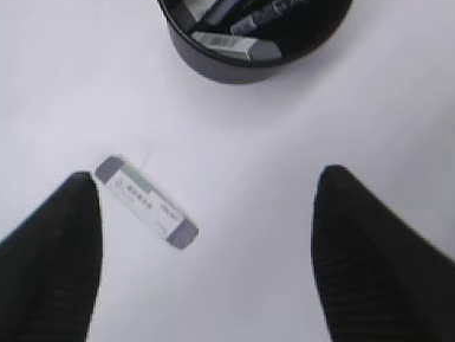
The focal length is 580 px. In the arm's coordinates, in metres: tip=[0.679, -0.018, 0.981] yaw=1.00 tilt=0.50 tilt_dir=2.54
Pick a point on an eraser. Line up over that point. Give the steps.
Eraser: at (234, 44)
Going straight down, the gripper lands at: (199, 165)
Error right in the image ~ 0.015 m
Error up in the image ~ 0.057 m
Image right, in the arm's axes = (cos(yaw), sin(yaw)) = (cos(1.00), sin(1.00)) = (0.540, 0.841)
Image up, in the arm's axes = (-sin(yaw), cos(yaw)) = (-0.841, 0.540)
Move = error right * image right + error up * image up = 0.015 * (0.540, 0.841) + 0.057 * (-0.841, 0.540) = (-0.040, 0.043) m
Goal = tip + move = (0.679, -0.018) + (-0.040, 0.043) = (0.639, 0.025) m
Distance to move = sqrt((-0.040)**2 + 0.043**2) = 0.059 m
Lined up to begin with (within 0.02 m)? 0.059 >= 0.02, so no
